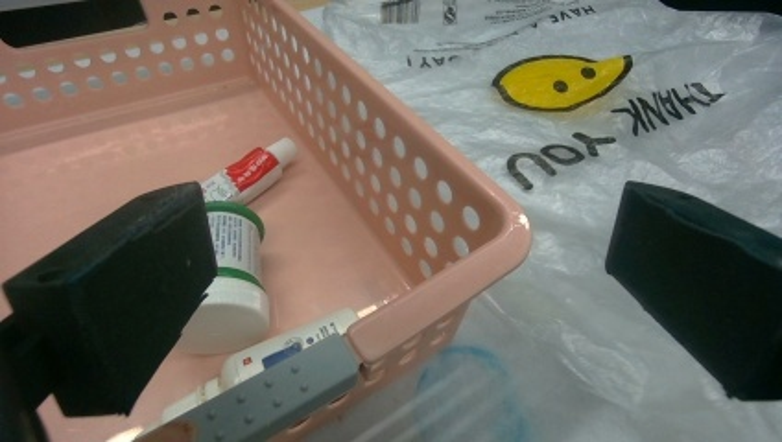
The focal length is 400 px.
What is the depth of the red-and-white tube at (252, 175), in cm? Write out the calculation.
Actual span ≈ 2.3 cm
Edge pixels: (241, 158), (263, 192)
Span in the image = √((263 - 241)² + (192 - 158)²) = 40 px
Depth = focal length · actual span / span in the image = 400 · 2.3 / 40 = 23.0 cm
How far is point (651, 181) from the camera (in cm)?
25.9
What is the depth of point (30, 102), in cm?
25.4
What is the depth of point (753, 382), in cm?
6.0
